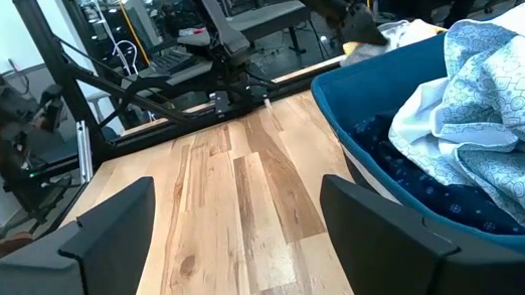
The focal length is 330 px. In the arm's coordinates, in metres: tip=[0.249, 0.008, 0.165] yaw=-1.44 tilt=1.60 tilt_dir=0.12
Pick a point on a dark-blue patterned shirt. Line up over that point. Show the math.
Dark-blue patterned shirt: pixel (432, 187)
Spot straight below the gripper: below the picture
Gap right in the picture ≈ 0.104 m
Gap up in the picture ≈ 0.087 m
Picture right, in the arm's axes = (cos(yaw), sin(yaw)) = (cos(-1.44), sin(-1.44)) = (0.130, -0.991)
Picture up, in the arm's axes = (-sin(yaw), cos(yaw)) = (0.991, 0.130)
Move = gap right × picture right + gap up × picture up = 0.104 × (0.130, -0.991) + 0.087 × (0.991, 0.130) = (0.100, -0.092) m
Goal = tip + move = (0.249, 0.008) + (0.100, -0.092) = (0.349, -0.084) m
Length of the move = √(0.100² + (-0.092)²) = 0.136 m
Lined up to begin with (within 0.02 m)? 0.136 ≥ 0.02, so no
